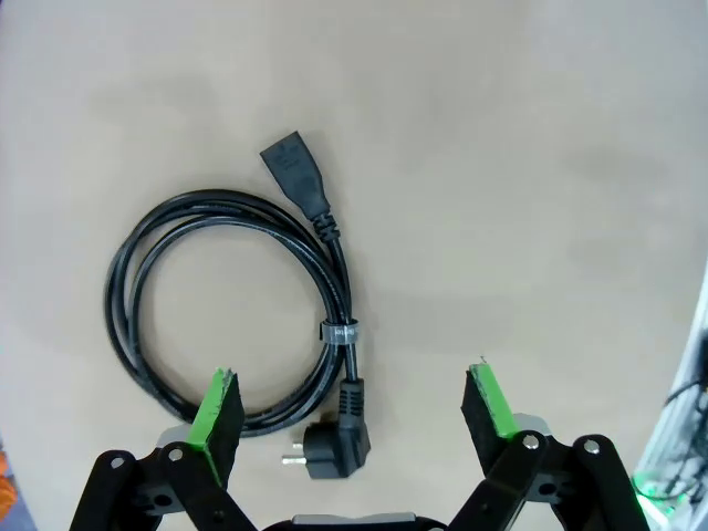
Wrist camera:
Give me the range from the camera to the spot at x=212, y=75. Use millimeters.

199 millimetres

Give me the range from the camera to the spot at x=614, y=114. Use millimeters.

210 millimetres

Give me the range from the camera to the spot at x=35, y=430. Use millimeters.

244 millimetres

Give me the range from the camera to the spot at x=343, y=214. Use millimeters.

218 millimetres

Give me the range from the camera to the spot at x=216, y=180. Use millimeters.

212 millimetres

